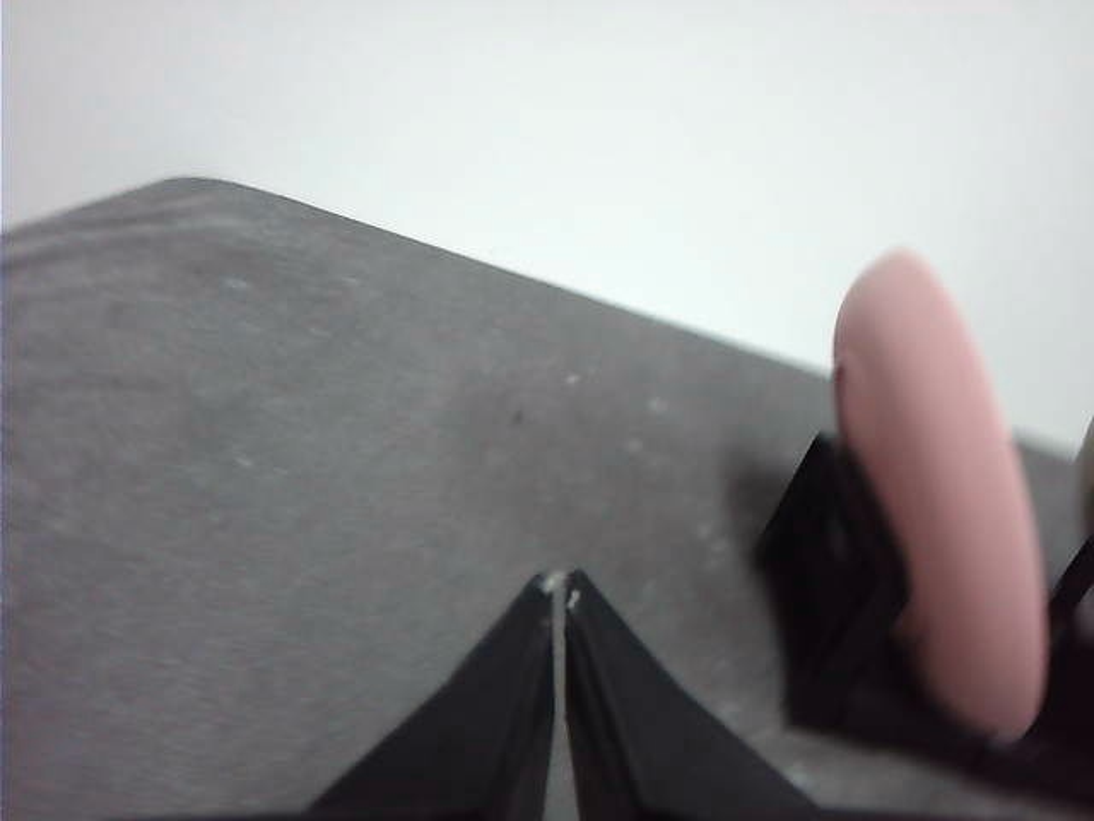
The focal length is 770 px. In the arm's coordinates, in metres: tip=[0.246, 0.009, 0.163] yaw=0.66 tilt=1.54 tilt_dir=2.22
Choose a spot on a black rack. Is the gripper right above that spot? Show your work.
Black rack: pixel (838, 599)
Where the gripper would land: below the image
Offset right in the image ≈ 0.150 m
Offset up in the image ≈ 0.170 m
Image right, in the arm's axes = (cos(yaw), sin(yaw)) = (cos(0.66), sin(0.66)) = (0.790, 0.613)
Image up, in the arm's axes = (-sin(yaw), cos(yaw)) = (-0.613, 0.790)
Move = offset right × image right + offset up × image up = 0.150 × (0.790, 0.613) + 0.170 × (-0.613, 0.790) = (0.014, 0.226) m
New position = tip + move = (0.246, 0.009) + (0.014, 0.226) = (0.260, 0.235) m
Length of the move = √(0.014² + 0.226²) = 0.226 m
Lined up (within 0.02 m)? 0.226 ≥ 0.02, so no
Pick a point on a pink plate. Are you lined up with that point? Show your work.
Pink plate: pixel (939, 496)
Where the gripper would land: below the image
Offset right in the image ≈ 0.133 m
Offset up in the image ≈ 0.124 m
Image right, in the arm's axes = (cos(yaw), sin(yaw)) = (cos(0.66), sin(0.66)) = (0.790, 0.613)
Image up, in the arm's axes = (-sin(yaw), cos(yaw)) = (-0.613, 0.790)
Move = offset right × image right + offset up × image up = 0.133 × (0.790, 0.613) + 0.124 × (-0.613, 0.790) = (0.029, 0.179) m
New position = tip + move = (0.246, 0.009) + (0.029, 0.179) = (0.275, 0.188) m
Length of the move = √(0.029² + 0.179²) = 0.181 m
Lined up (within 0.02 m)? 0.181 ≥ 0.02, so no
